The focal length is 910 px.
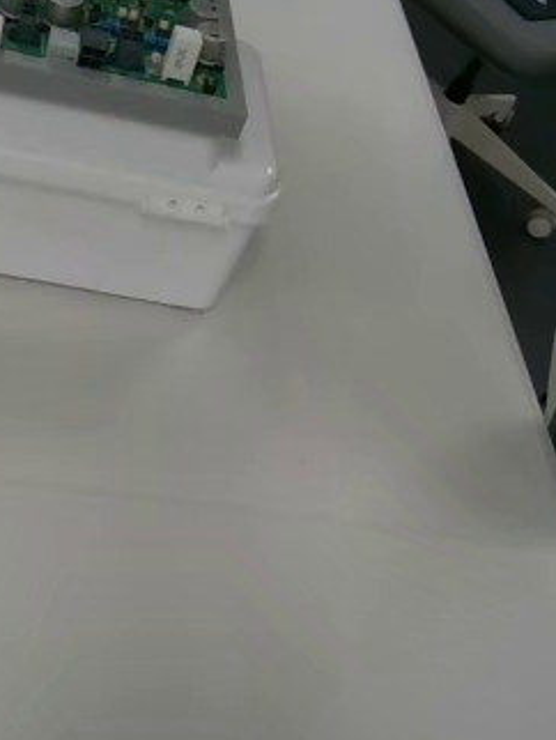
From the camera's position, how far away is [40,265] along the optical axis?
50.7 centimetres

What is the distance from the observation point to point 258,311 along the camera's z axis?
1.944ft

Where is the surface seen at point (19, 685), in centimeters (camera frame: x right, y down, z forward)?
(-11.4, 14.0, 38.6)

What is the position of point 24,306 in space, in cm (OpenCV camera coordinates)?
(-15.0, -3.7, 52.0)

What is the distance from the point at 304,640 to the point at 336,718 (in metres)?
0.040

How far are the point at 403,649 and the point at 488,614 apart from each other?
0.204 feet

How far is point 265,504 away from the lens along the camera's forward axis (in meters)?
0.498

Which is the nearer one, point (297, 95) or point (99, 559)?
point (99, 559)

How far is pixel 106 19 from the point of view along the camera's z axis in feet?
1.517

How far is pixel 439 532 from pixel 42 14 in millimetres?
356

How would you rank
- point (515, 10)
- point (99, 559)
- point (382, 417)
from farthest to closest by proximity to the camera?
point (515, 10) → point (382, 417) → point (99, 559)

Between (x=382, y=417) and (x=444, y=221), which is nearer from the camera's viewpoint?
(x=382, y=417)

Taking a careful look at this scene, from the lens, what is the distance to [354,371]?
59.0 cm

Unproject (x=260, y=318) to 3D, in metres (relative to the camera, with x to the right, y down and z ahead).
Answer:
(-0.012, -0.033, 0.588)

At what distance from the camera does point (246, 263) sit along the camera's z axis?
2.025ft

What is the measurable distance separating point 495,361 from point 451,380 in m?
0.049

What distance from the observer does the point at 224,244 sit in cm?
50.4

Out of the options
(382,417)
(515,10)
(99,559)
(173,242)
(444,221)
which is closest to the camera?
(99,559)

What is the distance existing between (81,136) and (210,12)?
4.65 inches

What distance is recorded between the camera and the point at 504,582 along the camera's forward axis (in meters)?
0.528

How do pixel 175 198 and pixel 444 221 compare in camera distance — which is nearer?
pixel 175 198

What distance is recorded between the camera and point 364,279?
25.73 inches

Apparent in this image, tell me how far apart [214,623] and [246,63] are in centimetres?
32.7
